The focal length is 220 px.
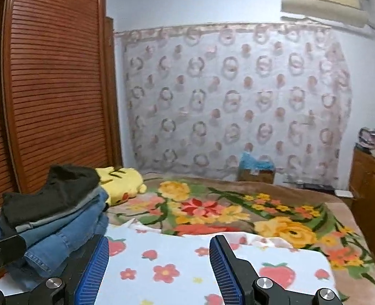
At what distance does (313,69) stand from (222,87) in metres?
0.900

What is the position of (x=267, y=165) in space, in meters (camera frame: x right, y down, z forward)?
(0.731, 0.103, 2.043)

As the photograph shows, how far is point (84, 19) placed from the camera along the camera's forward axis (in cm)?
106.6

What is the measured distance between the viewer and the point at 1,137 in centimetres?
66.8

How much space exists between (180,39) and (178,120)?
807mm

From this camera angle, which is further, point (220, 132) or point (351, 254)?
point (220, 132)

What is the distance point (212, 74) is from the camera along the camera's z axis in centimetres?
209.5

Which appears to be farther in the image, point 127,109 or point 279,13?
point 127,109

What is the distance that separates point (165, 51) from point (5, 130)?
1791mm

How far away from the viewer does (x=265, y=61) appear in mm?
1955

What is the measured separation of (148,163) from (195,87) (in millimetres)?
904

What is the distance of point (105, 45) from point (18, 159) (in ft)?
2.932

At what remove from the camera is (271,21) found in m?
1.866

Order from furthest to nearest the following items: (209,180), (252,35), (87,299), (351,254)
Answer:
(252,35) > (209,180) > (351,254) > (87,299)

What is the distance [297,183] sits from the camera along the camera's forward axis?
1.999 metres

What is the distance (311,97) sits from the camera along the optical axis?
1893mm

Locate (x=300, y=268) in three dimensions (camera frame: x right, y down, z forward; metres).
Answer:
(0.230, 0.218, 0.383)

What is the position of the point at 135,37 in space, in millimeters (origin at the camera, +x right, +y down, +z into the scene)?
(-500, -1217, 2199)

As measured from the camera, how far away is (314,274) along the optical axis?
0.359 m

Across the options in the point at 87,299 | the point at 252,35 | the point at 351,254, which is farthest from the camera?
the point at 252,35

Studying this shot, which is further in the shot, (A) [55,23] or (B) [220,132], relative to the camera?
(B) [220,132]

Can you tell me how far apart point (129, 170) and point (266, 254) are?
39.98 inches

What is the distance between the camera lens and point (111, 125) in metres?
1.467
